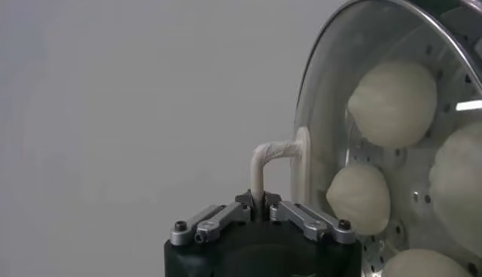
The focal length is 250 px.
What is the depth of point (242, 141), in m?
0.514
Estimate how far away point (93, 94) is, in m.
0.490
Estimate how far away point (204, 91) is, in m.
0.512
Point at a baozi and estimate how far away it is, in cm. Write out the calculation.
Position in the image: (393, 103)
Opposite edges: (370, 142), (420, 65)
Span in pixels = √((420 - 370)² + (142 - 65)²) = 92 px
True span ≈ 7.8 cm
Distance = focal length · true span / span in pixels = 250 · 7.8 / 92 = 21.2 cm
